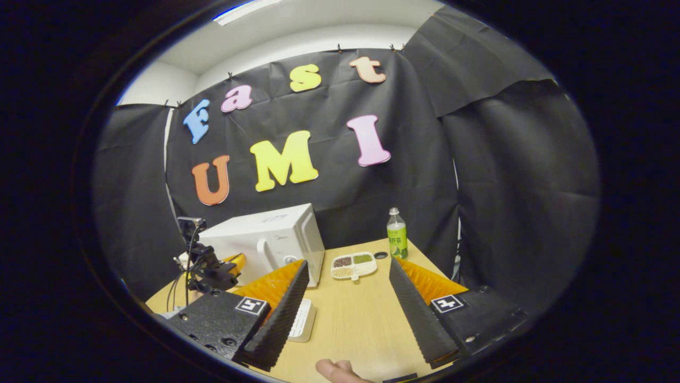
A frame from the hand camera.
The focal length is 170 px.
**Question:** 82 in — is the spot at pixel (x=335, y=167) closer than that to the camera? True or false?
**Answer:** True.

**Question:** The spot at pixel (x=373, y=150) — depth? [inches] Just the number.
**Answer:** 31.6

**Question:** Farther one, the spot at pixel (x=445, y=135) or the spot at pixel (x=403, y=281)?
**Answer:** spot at pixel (x=445, y=135)

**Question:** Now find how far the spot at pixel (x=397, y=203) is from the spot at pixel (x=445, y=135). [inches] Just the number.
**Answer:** 19.4

